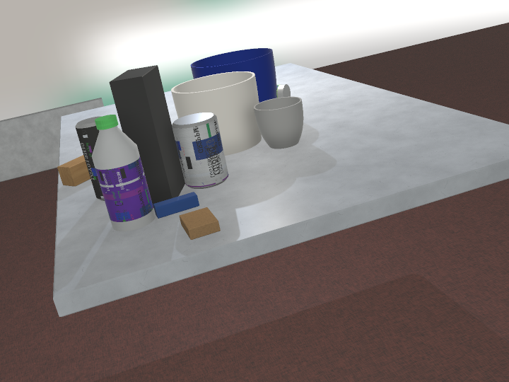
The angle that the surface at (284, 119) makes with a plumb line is 3 degrees.
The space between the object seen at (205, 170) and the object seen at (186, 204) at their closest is 5.2 centimetres.
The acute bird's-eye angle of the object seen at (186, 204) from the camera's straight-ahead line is 73 degrees.
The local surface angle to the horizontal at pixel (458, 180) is 89 degrees.
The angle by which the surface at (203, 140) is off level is 90 degrees.
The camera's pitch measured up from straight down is 69 degrees.
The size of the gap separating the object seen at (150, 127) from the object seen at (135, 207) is 1.0 centimetres.
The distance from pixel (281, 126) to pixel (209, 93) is 14.1 centimetres.
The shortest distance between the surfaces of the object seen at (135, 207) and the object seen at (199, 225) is 5.7 centimetres.
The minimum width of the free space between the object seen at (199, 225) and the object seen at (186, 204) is 5.0 centimetres.
